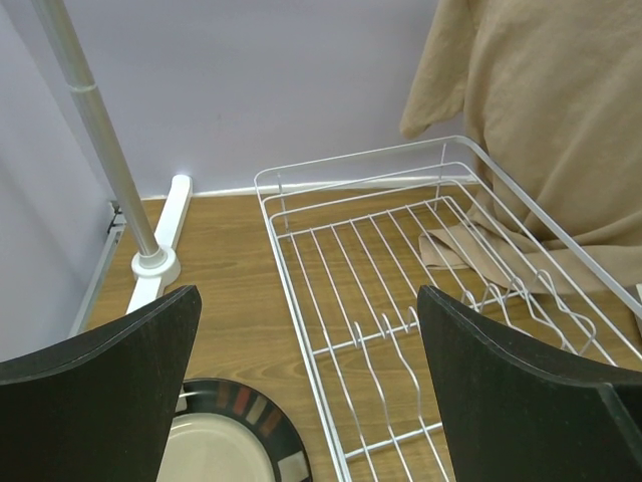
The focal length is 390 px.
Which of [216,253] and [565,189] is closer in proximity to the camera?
[565,189]

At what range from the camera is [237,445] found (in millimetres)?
372

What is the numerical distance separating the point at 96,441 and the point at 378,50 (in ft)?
1.809

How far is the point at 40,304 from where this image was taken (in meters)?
0.467

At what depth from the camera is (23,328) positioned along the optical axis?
43.7 cm

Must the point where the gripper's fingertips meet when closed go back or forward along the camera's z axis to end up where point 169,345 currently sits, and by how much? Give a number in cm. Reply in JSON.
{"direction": "back", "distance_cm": 2.8}

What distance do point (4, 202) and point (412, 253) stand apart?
49.4 centimetres

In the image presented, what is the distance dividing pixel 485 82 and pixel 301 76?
241 mm

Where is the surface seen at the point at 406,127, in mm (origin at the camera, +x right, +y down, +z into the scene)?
(117, -168, 554)

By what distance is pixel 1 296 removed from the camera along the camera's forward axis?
1.345 feet

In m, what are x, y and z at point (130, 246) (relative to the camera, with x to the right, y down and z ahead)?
(-0.282, 0.001, 0.571)

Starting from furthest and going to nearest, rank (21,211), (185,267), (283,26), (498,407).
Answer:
1. (185,267)
2. (283,26)
3. (21,211)
4. (498,407)

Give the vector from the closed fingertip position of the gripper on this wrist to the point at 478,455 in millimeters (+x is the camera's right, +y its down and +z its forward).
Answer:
(44, 32, -56)

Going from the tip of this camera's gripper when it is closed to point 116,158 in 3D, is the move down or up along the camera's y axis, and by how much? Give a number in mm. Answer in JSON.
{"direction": "up", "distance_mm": 108}

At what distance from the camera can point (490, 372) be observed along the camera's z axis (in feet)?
0.284

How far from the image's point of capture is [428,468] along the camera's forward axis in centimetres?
36.3

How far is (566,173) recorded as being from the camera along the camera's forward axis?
407 millimetres

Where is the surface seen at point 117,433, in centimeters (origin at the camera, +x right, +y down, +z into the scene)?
(-4.9, 4.4, 9.2)

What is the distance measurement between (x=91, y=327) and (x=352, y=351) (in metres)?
0.319

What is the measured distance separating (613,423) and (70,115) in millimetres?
672

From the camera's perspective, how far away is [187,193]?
622mm

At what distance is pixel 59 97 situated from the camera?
532 millimetres

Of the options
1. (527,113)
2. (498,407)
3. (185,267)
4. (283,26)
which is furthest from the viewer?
(185,267)

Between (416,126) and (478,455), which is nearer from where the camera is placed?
(478,455)

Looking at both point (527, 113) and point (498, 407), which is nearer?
point (498, 407)

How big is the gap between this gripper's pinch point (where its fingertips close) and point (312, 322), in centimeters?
33.6

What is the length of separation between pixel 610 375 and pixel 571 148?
1.303 ft
